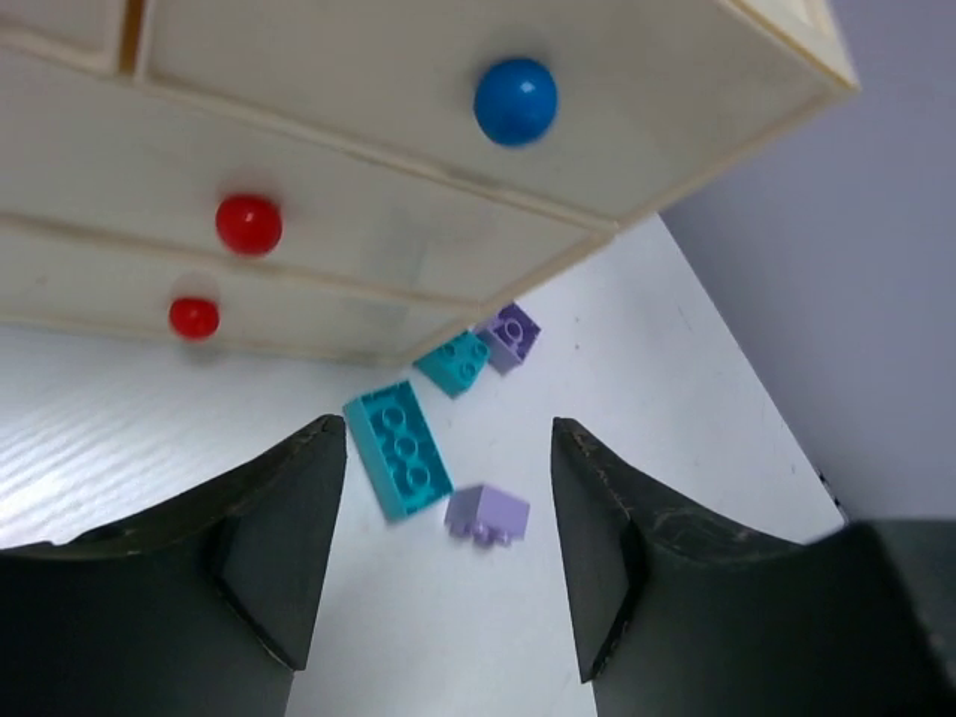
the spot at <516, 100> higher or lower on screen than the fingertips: higher
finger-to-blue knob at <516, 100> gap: 79mm
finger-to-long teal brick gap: 154mm
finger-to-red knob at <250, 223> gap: 81mm
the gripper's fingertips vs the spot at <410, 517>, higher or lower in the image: higher
